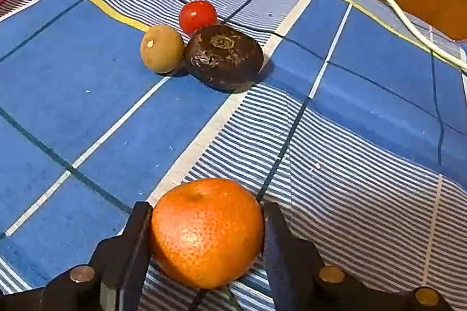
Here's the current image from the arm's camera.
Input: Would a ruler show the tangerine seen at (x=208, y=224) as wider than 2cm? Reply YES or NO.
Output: YES
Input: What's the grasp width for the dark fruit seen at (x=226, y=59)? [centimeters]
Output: 4.2cm
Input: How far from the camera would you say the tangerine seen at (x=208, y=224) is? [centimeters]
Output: 10.1cm
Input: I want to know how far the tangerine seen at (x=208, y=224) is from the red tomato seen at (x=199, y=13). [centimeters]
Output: 14.5cm
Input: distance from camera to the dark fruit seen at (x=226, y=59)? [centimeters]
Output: 17.6cm
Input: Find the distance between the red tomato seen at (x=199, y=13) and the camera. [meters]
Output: 0.204m
